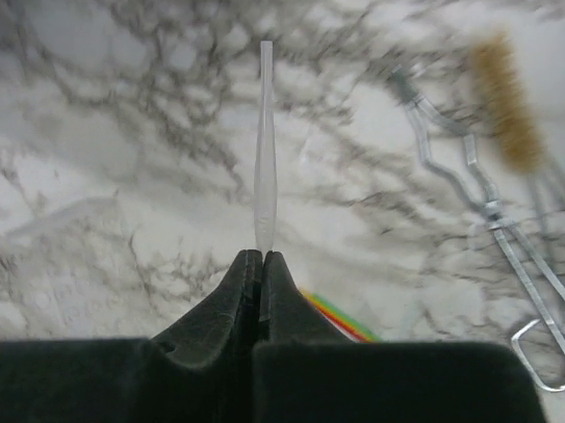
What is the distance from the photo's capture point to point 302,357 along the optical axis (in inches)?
1.33

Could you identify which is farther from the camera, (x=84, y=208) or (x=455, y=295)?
(x=84, y=208)

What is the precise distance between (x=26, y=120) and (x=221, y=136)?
0.17 m

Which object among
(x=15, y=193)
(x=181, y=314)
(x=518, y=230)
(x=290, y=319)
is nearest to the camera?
(x=290, y=319)

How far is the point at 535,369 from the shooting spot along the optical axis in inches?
11.82

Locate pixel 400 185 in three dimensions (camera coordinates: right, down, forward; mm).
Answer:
(81, -18, 311)

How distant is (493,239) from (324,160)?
0.13 metres

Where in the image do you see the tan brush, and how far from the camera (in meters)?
(503, 103), 0.285 meters

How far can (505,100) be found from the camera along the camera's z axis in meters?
0.28

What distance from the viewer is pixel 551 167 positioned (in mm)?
293

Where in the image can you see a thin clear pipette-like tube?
(264, 151)

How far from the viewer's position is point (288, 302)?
0.10 metres

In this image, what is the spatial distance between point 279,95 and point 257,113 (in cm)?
2.1

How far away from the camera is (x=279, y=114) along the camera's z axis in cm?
32.5

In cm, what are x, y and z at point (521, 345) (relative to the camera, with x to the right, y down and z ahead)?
(15.9, 8.9, 30.1)

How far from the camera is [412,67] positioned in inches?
12.07

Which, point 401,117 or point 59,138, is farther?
point 59,138

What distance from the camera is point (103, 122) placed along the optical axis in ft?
1.15

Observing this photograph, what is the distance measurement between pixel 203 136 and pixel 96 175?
0.308 feet
